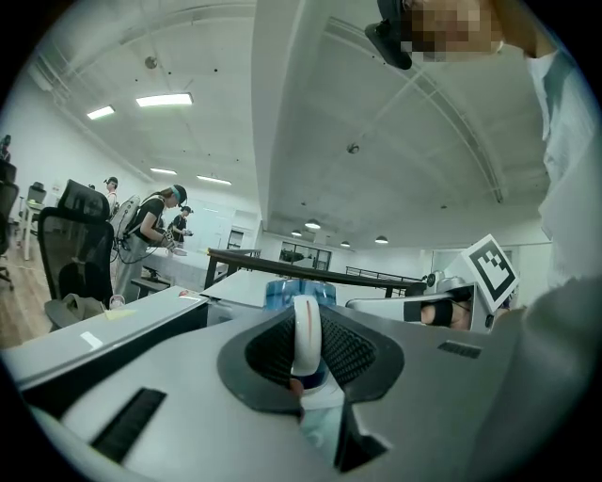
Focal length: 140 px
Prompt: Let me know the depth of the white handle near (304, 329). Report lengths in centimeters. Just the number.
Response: 8.9

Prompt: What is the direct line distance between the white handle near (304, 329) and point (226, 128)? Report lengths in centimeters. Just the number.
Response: 391.2

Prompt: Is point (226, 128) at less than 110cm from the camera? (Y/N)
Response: N.

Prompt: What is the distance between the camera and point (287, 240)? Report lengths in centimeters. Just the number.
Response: 642.5

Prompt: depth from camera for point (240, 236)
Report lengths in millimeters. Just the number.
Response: 4981

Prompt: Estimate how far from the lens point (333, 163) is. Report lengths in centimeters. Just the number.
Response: 317.2

